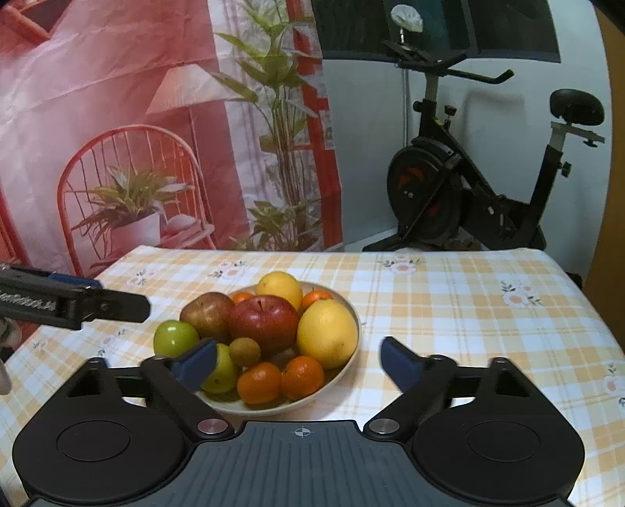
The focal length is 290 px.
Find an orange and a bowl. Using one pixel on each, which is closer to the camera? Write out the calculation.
Orange: pixel (302, 377), depth ≈ 22.0 cm
Bowl: pixel (231, 400), depth ≈ 24.9 cm
Comparison: 22.0 < 24.9
Closer: orange
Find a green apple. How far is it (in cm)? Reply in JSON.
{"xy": [222, 381], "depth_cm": 24.1}
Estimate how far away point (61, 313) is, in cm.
11.2
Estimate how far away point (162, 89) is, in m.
0.585
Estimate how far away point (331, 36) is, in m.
1.193
